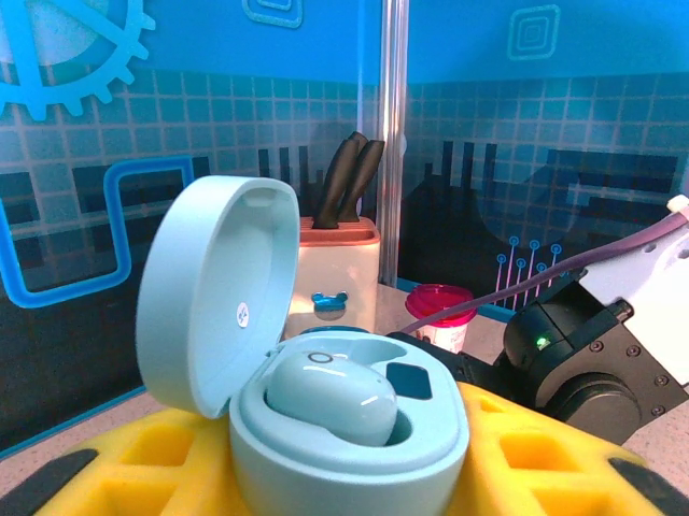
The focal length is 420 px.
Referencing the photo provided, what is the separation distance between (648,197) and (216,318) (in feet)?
2.388

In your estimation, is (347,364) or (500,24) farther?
(500,24)

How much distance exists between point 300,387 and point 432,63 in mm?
836

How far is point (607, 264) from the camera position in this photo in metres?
0.229

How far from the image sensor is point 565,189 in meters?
0.688

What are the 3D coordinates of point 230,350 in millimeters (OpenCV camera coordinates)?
(-21, 17, 76)

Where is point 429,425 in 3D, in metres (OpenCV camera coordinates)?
(0.013, 0.025, 0.062)

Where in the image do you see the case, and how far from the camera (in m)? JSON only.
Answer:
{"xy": [345, 453], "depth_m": 0.053}

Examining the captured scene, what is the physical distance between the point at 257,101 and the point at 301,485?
655 mm

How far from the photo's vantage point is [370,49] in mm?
791

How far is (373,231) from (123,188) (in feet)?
1.041

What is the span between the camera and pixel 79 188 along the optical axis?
1.572 ft

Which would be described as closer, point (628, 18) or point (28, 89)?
point (28, 89)

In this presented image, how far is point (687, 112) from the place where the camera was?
565 millimetres

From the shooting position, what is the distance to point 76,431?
480 millimetres

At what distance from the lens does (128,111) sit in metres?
0.502

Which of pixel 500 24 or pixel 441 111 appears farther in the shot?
pixel 441 111

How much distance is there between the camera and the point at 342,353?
94 mm
